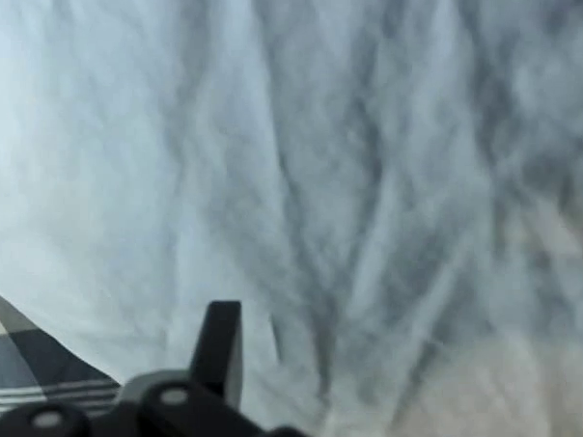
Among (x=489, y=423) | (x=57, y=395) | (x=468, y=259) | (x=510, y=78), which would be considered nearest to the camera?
(x=510, y=78)

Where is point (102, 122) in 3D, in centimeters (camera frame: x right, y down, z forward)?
(-5.6, -2.9, 21.2)

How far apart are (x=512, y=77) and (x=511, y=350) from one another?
3.61 inches

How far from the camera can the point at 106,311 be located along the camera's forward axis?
265 millimetres

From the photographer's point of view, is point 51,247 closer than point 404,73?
No

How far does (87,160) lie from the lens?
0.732 feet

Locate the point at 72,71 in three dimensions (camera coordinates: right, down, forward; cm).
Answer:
(-6.3, -4.2, 20.5)

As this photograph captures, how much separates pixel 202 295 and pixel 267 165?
60mm

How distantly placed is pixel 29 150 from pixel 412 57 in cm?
12.8

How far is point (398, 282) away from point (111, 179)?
3.74 inches

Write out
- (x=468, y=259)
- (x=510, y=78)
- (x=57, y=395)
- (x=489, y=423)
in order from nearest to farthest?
(x=510, y=78) < (x=468, y=259) < (x=489, y=423) < (x=57, y=395)

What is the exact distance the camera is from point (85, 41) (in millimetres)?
198

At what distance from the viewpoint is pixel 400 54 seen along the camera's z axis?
0.574 feet

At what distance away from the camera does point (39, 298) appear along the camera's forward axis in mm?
277

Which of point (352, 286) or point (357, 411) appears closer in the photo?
point (352, 286)

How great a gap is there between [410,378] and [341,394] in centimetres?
2.7

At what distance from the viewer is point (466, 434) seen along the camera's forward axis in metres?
0.251

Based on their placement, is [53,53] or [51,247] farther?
[51,247]

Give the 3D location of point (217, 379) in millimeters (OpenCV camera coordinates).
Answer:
(-13, 29, 124)

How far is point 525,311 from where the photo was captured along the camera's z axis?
8.26 inches

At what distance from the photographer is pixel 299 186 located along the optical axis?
201mm

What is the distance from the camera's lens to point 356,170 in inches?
7.66
